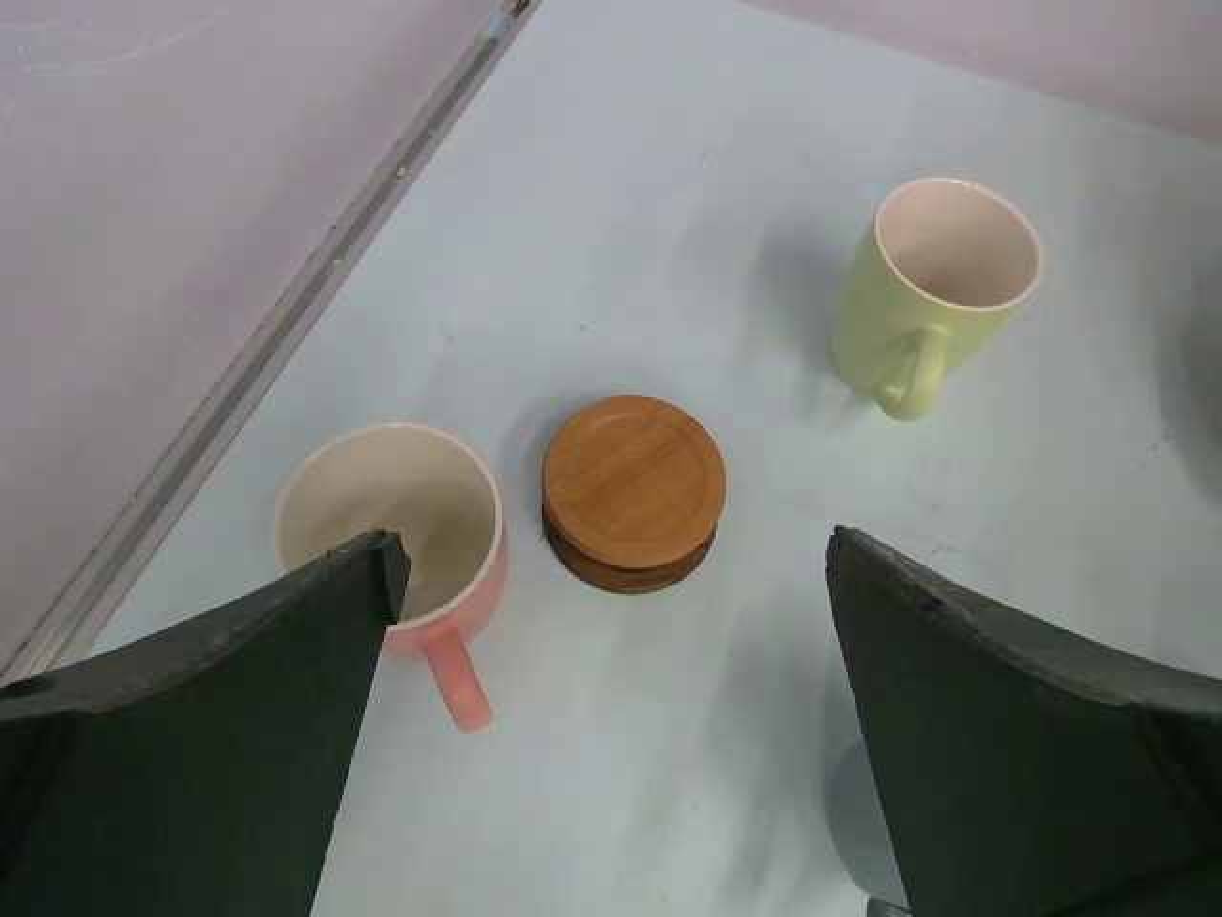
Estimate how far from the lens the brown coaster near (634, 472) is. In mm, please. 365mm
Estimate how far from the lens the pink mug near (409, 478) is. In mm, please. 312mm
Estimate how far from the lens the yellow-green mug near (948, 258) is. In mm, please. 390mm
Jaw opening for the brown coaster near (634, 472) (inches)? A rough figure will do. 3in
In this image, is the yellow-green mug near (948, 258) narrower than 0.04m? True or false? false
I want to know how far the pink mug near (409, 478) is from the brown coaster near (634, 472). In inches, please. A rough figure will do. 4in
